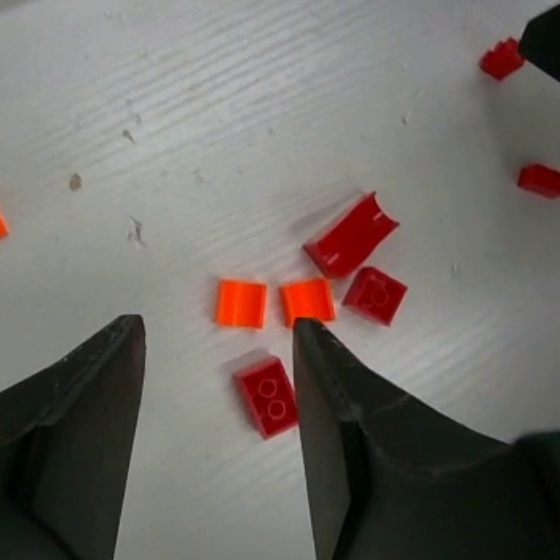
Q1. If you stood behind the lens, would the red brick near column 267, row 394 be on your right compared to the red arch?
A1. no

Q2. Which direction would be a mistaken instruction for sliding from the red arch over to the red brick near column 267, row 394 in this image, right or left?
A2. right

